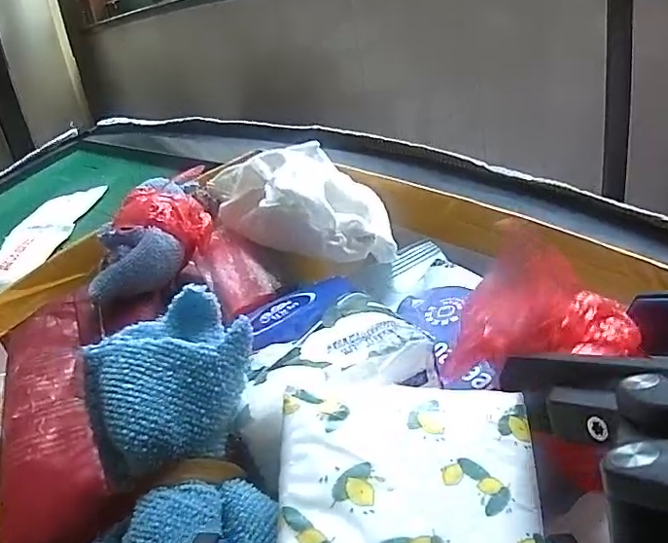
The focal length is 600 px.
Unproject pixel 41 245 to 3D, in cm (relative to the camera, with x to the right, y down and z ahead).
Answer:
(-22.5, -2.8, 42.6)

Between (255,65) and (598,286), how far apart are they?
4.516 feet

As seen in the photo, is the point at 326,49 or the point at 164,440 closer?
the point at 164,440

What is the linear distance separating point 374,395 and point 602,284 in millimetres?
120

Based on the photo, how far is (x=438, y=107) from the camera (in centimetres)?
113.2

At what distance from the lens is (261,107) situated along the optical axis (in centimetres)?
149.9

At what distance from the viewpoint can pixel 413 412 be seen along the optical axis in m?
0.116

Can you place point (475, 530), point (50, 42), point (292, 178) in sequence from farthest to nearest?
point (50, 42) → point (292, 178) → point (475, 530)

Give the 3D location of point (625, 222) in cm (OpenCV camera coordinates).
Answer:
(15.4, -3.1, 29.5)

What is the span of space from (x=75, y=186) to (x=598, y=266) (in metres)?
0.489

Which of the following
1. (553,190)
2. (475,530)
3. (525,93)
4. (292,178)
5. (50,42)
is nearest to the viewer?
(475,530)

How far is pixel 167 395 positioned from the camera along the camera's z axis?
126 mm

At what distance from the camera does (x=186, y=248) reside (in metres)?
0.233

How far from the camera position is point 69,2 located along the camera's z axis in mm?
1846

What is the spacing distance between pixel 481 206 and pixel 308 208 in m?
0.076

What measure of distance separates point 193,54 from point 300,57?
0.425 metres

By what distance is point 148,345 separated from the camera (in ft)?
0.432

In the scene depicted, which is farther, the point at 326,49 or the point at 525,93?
the point at 326,49

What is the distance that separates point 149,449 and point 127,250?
0.379 feet

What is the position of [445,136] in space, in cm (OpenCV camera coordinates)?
(21.4, -27.1, 115.6)

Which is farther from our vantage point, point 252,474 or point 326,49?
point 326,49

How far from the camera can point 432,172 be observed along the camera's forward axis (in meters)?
0.394

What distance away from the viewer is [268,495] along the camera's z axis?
0.424 feet
